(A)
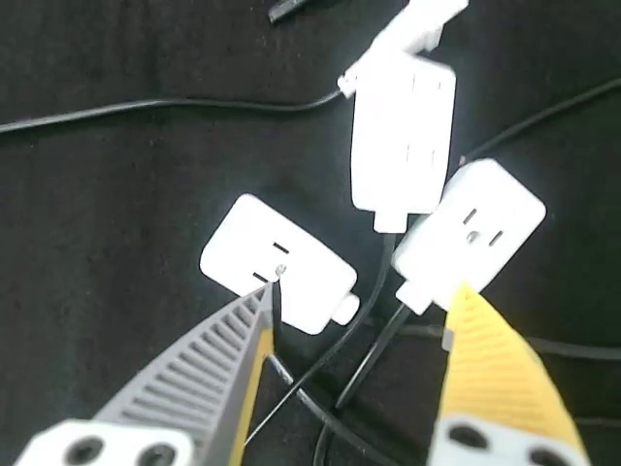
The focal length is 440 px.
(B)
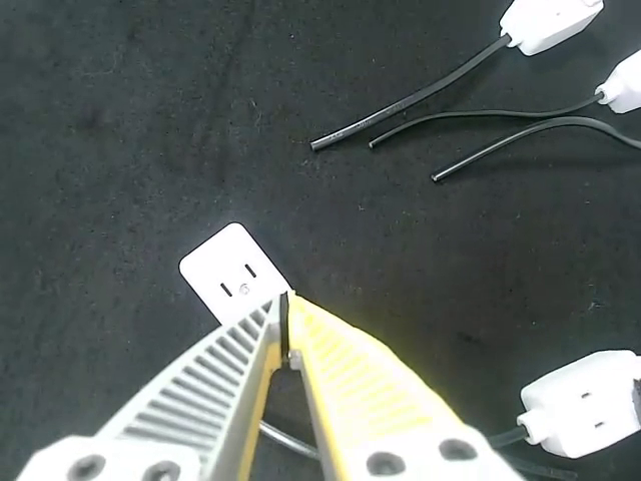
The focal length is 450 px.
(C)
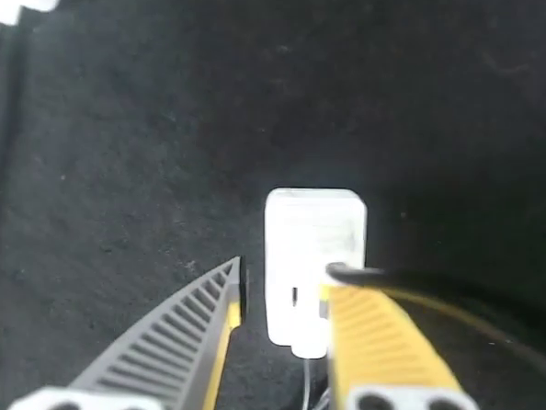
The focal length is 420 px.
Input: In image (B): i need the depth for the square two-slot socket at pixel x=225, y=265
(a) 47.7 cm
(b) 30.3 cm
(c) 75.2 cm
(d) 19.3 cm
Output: d
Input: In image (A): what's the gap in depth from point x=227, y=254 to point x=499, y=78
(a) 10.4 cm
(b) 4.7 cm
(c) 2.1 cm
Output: c
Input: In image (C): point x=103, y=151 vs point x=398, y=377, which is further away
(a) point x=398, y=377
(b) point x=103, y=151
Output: b
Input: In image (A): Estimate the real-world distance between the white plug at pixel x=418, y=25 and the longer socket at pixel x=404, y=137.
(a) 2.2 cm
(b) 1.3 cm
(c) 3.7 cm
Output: c
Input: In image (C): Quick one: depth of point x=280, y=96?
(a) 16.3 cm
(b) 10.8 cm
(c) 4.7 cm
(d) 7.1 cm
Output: b
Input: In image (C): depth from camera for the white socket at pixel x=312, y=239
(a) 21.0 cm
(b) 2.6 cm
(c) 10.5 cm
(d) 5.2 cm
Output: c
